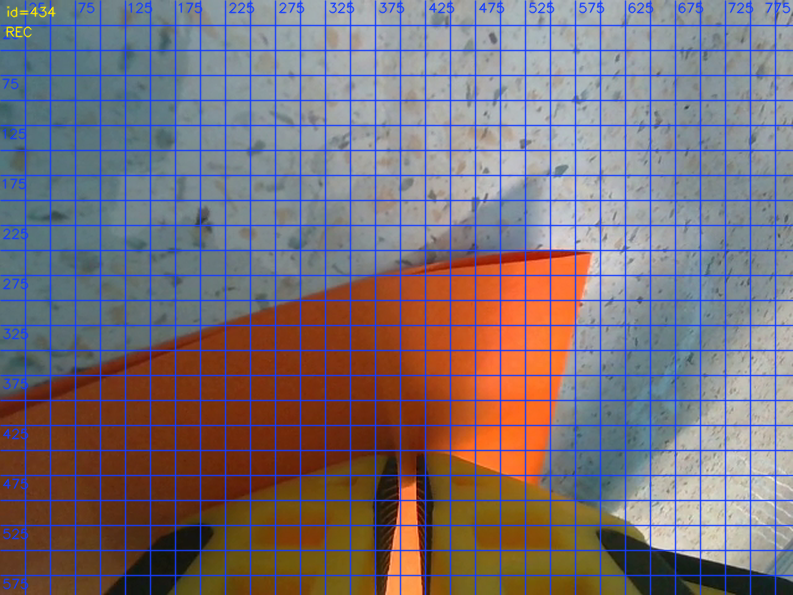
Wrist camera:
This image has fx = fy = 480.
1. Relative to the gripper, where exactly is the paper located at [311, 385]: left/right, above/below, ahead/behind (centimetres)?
left by 1.4cm; up by 2.6cm; back by 0.7cm
